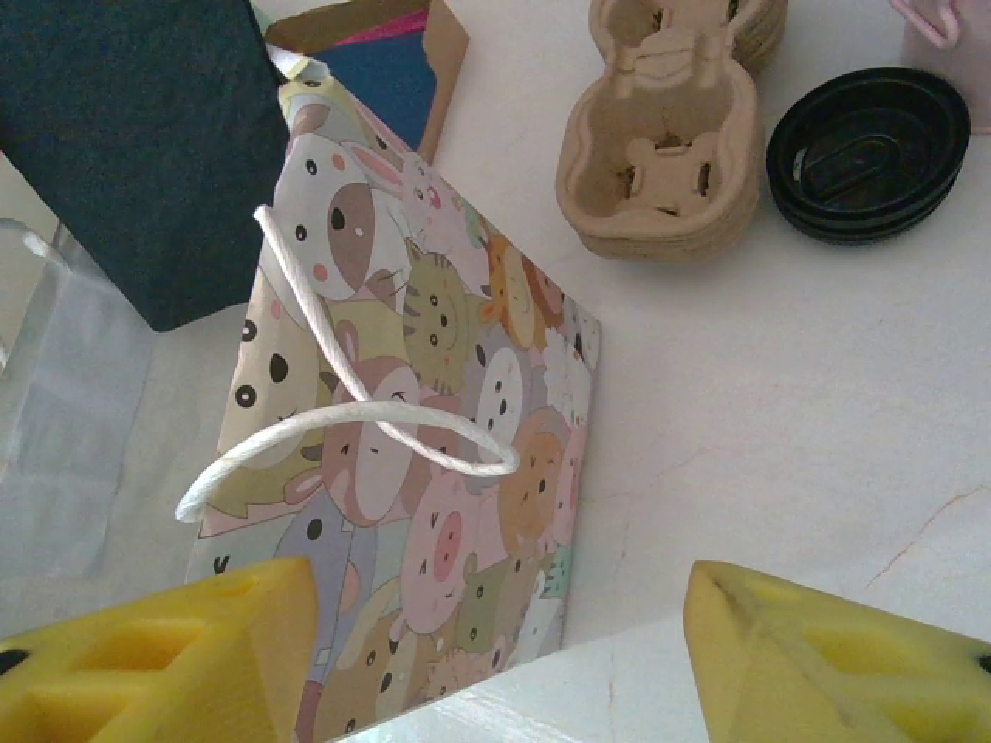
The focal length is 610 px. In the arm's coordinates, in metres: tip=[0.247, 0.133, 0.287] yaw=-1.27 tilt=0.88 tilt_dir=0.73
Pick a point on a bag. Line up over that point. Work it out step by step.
Bag: pixel (435, 545)
Where the gripper would land: (729, 575)
Error right in the picture ≈ -0.081 m
Error up in the picture ≈ 0.012 m
Picture right, in the arm's axes = (cos(yaw), sin(yaw)) = (cos(-1.27), sin(-1.27)) = (0.296, -0.955)
Picture up, in the arm's axes = (-sin(yaw), cos(yaw)) = (0.955, 0.296)
Move = error right × picture right + error up × picture up = -0.081 × (0.296, -0.955) + 0.012 × (0.955, 0.296) = (-0.013, 0.081) m
Goal = tip + move = (0.247, 0.133) + (-0.013, 0.081) = (0.234, 0.214) m
Length of the move = √((-0.013)² + 0.081²) = 0.082 m
Lined up already (within 0.02 m)? 0.082 ≥ 0.02, so no
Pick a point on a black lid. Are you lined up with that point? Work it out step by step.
Black lid: pixel (864, 155)
Where the gripper would land: (729, 575)
Error right in the picture ≈ 0.097 m
Error up in the picture ≈ 0.216 m
Picture right, in the arm's axes = (cos(yaw), sin(yaw)) = (cos(-1.27), sin(-1.27)) = (0.296, -0.955)
Picture up, in the arm's axes = (-sin(yaw), cos(yaw)) = (0.955, 0.296)
Move = error right × picture right + error up × picture up = 0.097 × (0.296, -0.955) + 0.216 × (0.955, 0.296) = (0.235, -0.029) m
Goal = tip + move = (0.247, 0.133) + (0.235, -0.029) = (0.482, 0.104) m
Length of the move = √(0.235² + (-0.029)²) = 0.237 m
Lined up (within 0.02 m)? 0.237 ≥ 0.02, so no
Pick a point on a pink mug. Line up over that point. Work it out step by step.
Pink mug: pixel (948, 31)
Where the gripper would land: (729, 575)
Error right in the picture ≈ 0.131 m
Error up in the picture ≈ 0.237 m
Picture right, in the arm's axes = (cos(yaw), sin(yaw)) = (cos(-1.27), sin(-1.27)) = (0.296, -0.955)
Picture up, in the arm's axes = (-sin(yaw), cos(yaw)) = (0.955, 0.296)
Move = error right × picture right + error up × picture up = 0.131 × (0.296, -0.955) + 0.237 × (0.955, 0.296) = (0.265, -0.055) m
Goal = tip + move = (0.247, 0.133) + (0.265, -0.055) = (0.512, 0.078) m
Length of the move = √(0.265² + (-0.055)²) = 0.271 m
Lined up already (within 0.02 m)? 0.271 ≥ 0.02, so no
